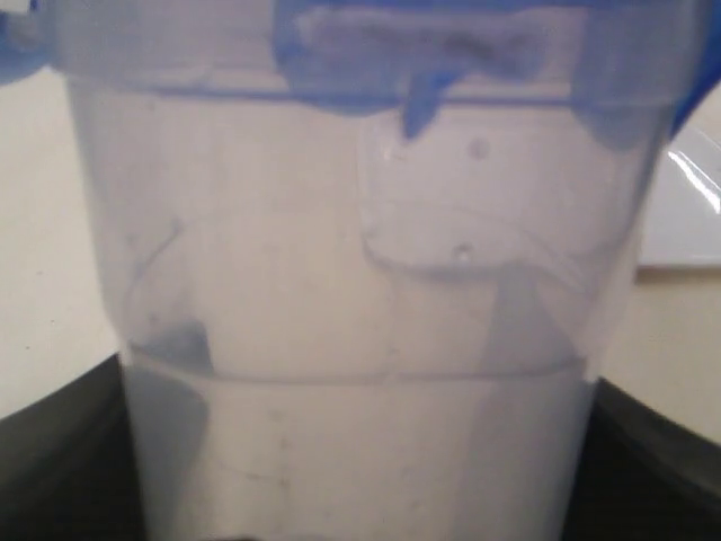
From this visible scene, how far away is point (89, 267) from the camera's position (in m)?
0.292

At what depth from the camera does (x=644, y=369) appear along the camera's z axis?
0.798ft

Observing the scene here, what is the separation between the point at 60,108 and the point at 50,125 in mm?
30

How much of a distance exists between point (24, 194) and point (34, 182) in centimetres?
1.4

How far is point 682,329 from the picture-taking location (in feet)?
0.860

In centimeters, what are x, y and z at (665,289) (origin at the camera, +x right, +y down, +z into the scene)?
(15.6, 2.2, 28.5)

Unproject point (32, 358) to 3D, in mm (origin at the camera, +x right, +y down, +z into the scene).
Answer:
(-141, 49, 243)

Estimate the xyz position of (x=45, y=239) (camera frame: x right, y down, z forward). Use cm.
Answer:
(-17.3, -0.3, 31.0)

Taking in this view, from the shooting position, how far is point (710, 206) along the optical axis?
34.2 centimetres

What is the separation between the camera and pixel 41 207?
1.096ft

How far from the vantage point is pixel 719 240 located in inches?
12.39

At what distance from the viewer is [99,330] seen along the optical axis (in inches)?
10.10

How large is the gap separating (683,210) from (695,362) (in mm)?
127

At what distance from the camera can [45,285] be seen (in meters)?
0.280

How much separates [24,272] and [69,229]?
3.9 cm

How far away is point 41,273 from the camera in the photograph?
11.33 inches
